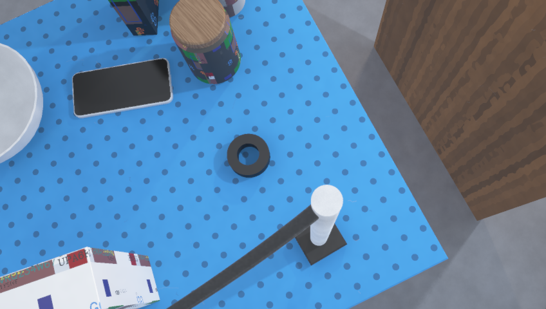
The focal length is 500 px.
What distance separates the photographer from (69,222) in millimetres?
729

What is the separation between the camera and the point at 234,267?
458 mm

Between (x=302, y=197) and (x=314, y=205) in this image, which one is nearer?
(x=314, y=205)

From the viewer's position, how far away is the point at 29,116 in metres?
0.768

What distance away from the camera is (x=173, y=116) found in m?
0.757

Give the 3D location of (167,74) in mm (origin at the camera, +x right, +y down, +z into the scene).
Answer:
(-162, -122, 766)

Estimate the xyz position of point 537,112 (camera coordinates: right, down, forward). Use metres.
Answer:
(0.514, -0.082, 0.973)

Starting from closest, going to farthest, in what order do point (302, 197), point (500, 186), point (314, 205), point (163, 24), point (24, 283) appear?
point (314, 205)
point (24, 283)
point (302, 197)
point (163, 24)
point (500, 186)

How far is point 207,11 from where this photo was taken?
64.7cm

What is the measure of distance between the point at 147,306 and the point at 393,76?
3.967 feet

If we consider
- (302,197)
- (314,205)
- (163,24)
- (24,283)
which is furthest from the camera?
(163,24)

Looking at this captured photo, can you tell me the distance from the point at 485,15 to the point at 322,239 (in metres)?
0.659

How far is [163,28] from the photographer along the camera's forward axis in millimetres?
795

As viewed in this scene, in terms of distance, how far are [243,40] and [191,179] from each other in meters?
0.232

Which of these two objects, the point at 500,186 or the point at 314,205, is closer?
the point at 314,205

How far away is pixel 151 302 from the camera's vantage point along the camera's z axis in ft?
2.172

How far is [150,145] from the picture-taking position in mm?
749

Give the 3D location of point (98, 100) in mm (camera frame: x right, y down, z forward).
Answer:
(-266, -82, 763)

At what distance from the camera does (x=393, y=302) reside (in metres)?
1.494

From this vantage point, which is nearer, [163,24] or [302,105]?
[302,105]

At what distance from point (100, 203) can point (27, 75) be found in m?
0.226

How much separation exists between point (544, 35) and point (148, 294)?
2.493 ft

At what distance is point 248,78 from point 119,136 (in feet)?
0.701
